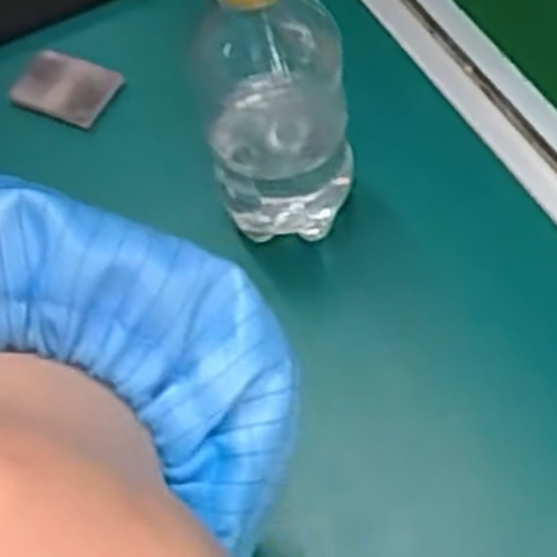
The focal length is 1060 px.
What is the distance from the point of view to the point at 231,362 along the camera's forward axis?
205mm

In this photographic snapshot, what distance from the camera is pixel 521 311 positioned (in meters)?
0.469

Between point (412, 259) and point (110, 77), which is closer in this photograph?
point (412, 259)

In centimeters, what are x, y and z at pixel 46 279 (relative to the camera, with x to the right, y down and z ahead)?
(-4.3, 0.0, 20.2)

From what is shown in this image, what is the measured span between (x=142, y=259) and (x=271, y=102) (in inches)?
10.86

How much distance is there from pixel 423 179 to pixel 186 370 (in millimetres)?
304

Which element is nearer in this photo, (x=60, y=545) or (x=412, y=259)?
(x=60, y=545)

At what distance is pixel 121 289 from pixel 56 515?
8.7cm

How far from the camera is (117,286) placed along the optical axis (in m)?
0.202

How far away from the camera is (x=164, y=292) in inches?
8.05

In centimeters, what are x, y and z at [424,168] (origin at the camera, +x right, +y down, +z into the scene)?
(6.9, -5.2, 49.1)

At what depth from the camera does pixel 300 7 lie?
1.352ft

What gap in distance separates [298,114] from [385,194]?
0.183ft

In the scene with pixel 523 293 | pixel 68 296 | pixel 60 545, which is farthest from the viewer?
pixel 523 293

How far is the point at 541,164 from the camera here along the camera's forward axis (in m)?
0.496

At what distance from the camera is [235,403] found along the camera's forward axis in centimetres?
20.5

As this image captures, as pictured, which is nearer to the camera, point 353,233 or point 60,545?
point 60,545

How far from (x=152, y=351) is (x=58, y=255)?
0.025 meters

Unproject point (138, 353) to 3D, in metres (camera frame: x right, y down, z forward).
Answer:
(-0.026, 0.014, 0.204)

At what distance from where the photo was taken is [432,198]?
48.8 cm

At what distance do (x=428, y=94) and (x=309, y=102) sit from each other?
6.5 cm

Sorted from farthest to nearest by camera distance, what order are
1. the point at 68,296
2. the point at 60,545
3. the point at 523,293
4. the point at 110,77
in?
the point at 110,77 > the point at 523,293 > the point at 68,296 > the point at 60,545

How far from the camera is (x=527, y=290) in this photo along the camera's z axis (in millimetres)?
474
